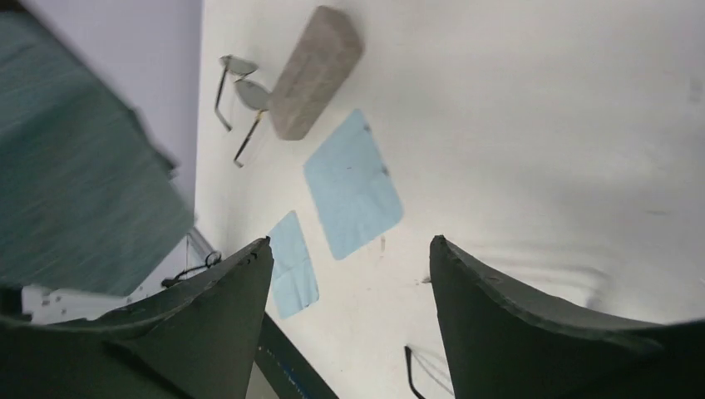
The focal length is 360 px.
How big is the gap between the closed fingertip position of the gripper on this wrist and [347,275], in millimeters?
294

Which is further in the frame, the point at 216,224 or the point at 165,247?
the point at 216,224

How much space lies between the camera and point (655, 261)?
21.1cm

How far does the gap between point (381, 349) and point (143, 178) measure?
330 millimetres

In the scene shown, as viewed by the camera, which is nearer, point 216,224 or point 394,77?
point 394,77

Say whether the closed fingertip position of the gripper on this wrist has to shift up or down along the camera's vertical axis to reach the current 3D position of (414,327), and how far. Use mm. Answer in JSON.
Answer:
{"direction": "down", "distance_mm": 108}

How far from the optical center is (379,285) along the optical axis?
0.39m

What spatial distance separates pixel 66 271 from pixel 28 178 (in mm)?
58

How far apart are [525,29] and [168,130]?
772 millimetres

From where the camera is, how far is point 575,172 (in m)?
0.24

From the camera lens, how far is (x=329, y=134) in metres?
0.44

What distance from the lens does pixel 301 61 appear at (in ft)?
1.34

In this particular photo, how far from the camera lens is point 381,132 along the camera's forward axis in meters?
0.37

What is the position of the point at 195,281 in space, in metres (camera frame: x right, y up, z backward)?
(-0.041, -0.020, -0.093)

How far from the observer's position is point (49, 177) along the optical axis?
10.4 cm

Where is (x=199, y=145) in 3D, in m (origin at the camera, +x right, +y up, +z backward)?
(-0.348, 0.130, -0.809)

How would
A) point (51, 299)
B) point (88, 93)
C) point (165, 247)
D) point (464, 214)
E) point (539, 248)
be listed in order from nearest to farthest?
1. point (88, 93)
2. point (165, 247)
3. point (539, 248)
4. point (464, 214)
5. point (51, 299)

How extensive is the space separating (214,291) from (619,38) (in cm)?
26.4

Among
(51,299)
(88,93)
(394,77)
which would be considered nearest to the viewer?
(88,93)

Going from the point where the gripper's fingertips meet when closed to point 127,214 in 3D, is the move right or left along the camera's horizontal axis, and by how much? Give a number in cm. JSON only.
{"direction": "left", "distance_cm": 9.2}

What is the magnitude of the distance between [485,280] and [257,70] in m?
0.56

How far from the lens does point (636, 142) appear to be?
214 mm

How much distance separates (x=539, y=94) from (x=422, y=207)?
136 millimetres

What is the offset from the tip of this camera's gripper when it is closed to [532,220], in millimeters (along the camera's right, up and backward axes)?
(134, 5, -115)

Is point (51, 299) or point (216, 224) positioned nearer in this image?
point (51, 299)

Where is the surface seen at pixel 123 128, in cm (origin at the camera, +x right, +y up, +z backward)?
(-7.4, 2.4, -11.5)

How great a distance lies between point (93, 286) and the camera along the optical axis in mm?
164
